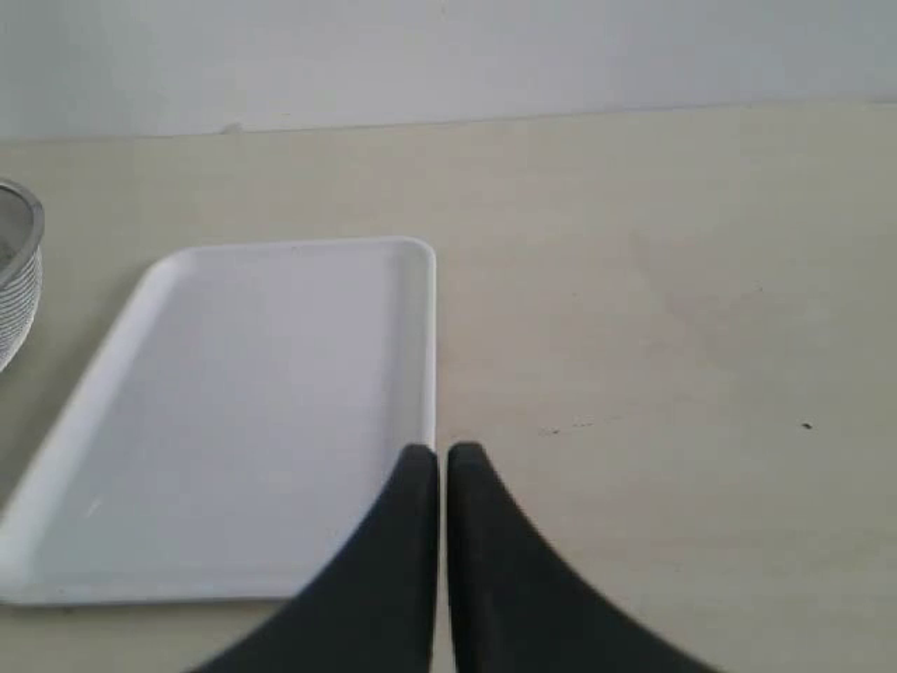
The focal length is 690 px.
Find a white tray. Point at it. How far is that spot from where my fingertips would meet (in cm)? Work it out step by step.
Where the fingertips would meet: at (443, 490), depth ≈ 12.0 cm
White tray: at (238, 421), depth ≈ 38.7 cm
Forward = object depth − fingertip depth = 38.7 − 12.0 = 26.7 cm
Right of the fingertips ≈ -11.5 cm
Down from the fingertips ≈ 3.2 cm
Straight-line distance = √(forward² + right² + down²) = √(26.7² + (-11.5)² + 3.2²) = 29.2 cm
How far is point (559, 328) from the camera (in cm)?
43.5
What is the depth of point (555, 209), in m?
0.56
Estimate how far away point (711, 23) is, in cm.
65.7
